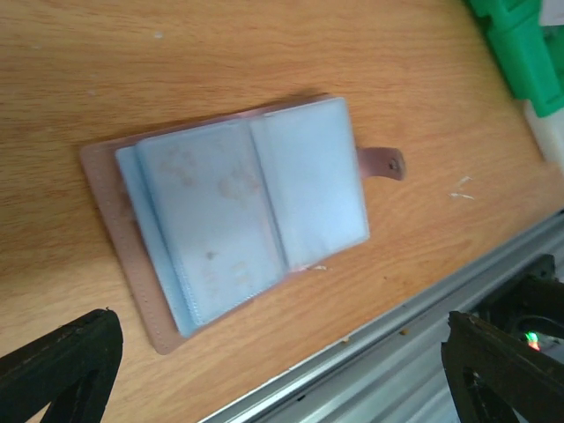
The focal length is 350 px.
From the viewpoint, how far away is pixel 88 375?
8.3cm

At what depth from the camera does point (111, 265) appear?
157 millimetres

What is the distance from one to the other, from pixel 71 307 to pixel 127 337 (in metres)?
0.029

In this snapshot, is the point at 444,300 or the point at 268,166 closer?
the point at 268,166

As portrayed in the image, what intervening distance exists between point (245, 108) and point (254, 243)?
0.250ft

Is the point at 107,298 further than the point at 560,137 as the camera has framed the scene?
No

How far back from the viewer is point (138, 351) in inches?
6.50

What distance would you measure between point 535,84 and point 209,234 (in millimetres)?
371

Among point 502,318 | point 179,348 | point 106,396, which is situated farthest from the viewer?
point 502,318

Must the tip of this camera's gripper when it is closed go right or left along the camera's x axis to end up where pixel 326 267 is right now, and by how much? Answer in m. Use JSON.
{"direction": "right", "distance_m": 0.032}

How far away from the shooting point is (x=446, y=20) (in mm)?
313

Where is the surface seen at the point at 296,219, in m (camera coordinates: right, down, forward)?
(0.010, 0.006, 0.205)

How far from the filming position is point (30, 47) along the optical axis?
0.452 feet

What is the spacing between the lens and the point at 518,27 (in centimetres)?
31.2

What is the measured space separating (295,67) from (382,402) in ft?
0.855

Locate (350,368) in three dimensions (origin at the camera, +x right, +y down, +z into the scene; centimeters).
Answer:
(5.5, 12.3, 26.5)

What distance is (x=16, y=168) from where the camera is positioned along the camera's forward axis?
0.446 feet

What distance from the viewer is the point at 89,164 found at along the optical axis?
14.7 cm

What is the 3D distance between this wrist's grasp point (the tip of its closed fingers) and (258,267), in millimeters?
95

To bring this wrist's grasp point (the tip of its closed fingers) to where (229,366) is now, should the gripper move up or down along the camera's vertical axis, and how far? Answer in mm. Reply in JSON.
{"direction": "down", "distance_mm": 55}

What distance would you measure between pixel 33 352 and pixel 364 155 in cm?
21.8

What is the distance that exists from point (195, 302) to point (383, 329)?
0.623 feet

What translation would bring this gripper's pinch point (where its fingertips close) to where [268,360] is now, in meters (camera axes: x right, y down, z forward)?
(-0.007, 0.059, 0.114)

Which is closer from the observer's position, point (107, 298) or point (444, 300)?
point (107, 298)

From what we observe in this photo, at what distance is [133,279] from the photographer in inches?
6.31

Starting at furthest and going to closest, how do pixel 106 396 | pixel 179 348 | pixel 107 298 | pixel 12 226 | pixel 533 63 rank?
pixel 533 63
pixel 179 348
pixel 107 298
pixel 12 226
pixel 106 396

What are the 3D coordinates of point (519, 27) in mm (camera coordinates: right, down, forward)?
(219, -165, 312)
